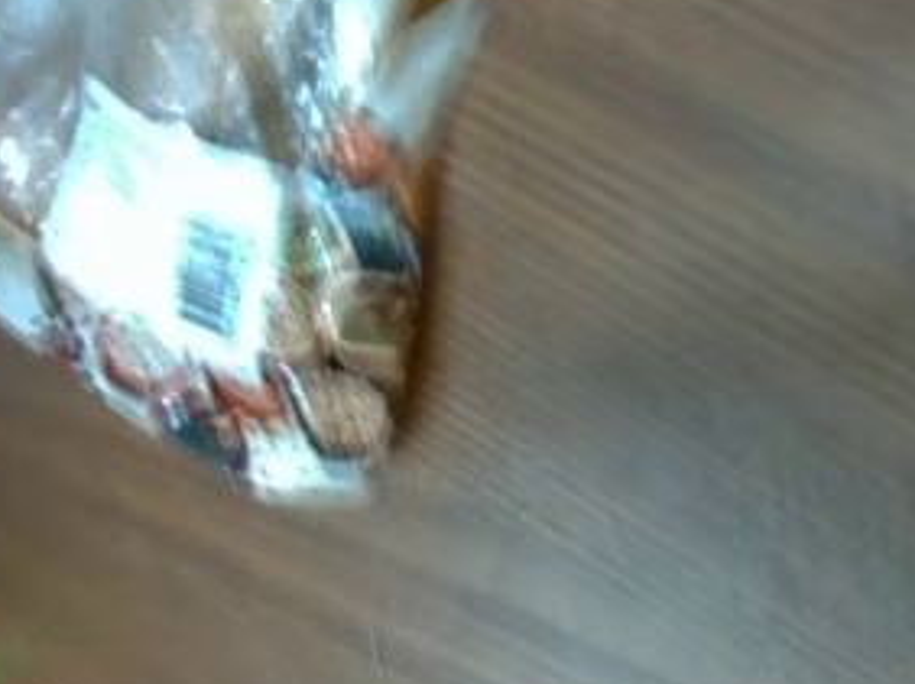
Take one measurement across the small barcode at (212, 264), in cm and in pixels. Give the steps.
Physical size ≈ 1.9 cm
Edges: (207, 331), (215, 227)
Size in the image = sqrt((215 - 207)^2 + (331 - 227)^2) = 104 px
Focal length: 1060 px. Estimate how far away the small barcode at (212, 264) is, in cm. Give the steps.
Depth = focal length * physical size / size in the image = 1060 * 1.9 / 104 = 19.4 cm
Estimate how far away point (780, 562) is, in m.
0.189
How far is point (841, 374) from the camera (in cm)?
17.3
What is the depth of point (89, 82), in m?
0.190
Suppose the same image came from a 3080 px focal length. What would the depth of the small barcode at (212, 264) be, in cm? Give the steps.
Depth = focal length * physical size / size in the image = 3080 * 1.9 / 104 = 56.3 cm
